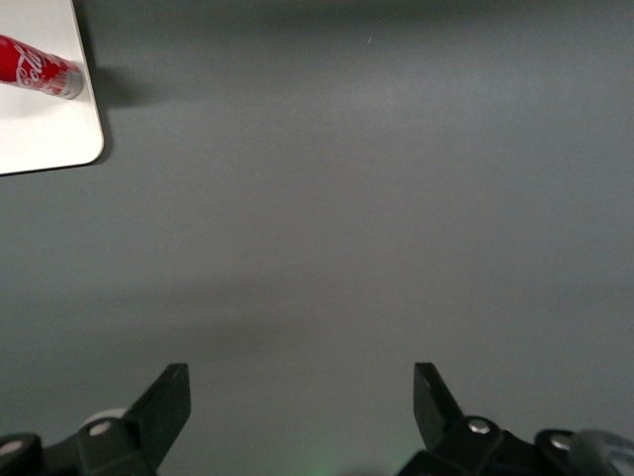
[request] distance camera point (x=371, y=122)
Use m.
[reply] 0.548
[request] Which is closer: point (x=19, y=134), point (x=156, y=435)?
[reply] point (x=156, y=435)
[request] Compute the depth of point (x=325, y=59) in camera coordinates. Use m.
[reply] 0.531
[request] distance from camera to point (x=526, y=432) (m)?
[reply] 0.650
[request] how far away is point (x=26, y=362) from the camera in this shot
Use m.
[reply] 0.607
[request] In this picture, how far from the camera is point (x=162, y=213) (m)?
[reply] 0.567
